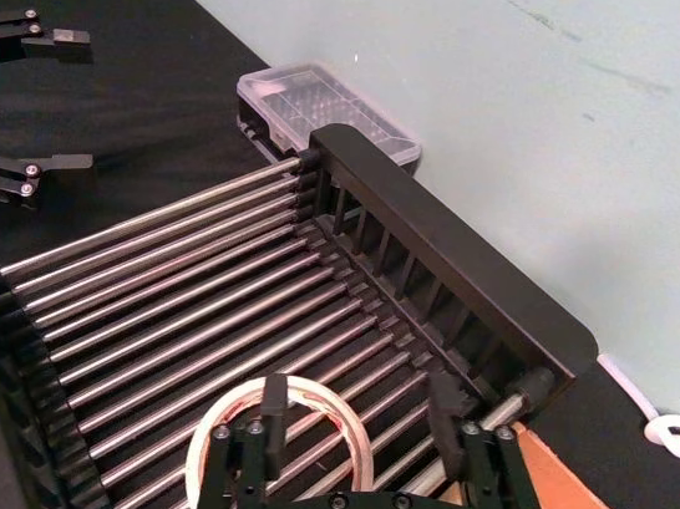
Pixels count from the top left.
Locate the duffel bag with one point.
The camera can't see the duffel bag from here.
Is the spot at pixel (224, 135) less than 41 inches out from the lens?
Yes
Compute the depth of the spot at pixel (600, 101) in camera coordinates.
10.3 inches
